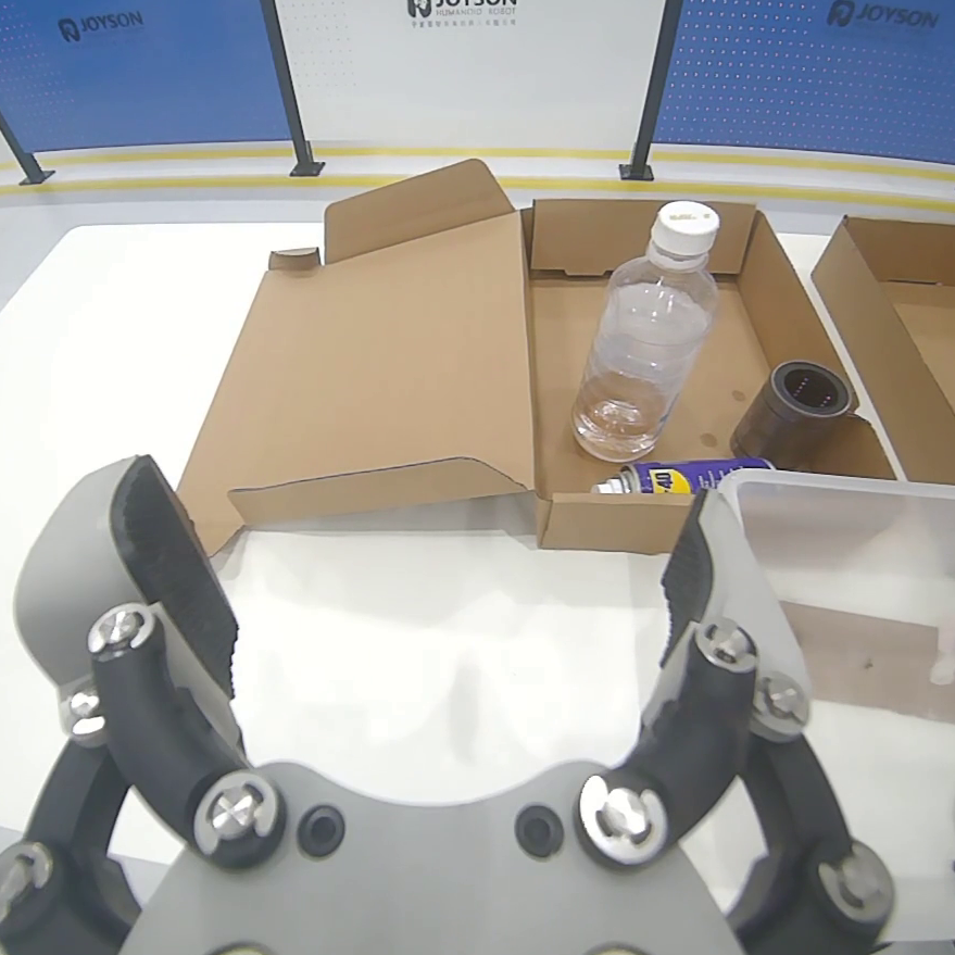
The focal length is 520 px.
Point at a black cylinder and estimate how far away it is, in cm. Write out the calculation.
Pixel: (804, 399)
Endpoints: (757, 396), (825, 439)
Size in pixels = √((825 − 757)² + (439 − 396)²) = 80 px
Physical size ≈ 5.1 cm
Distance = focal length × physical size ÷ size in pixels = 520 × 5.1 ÷ 80 = 33.1 cm
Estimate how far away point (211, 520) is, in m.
0.37
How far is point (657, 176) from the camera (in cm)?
212.2
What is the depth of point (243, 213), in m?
2.19
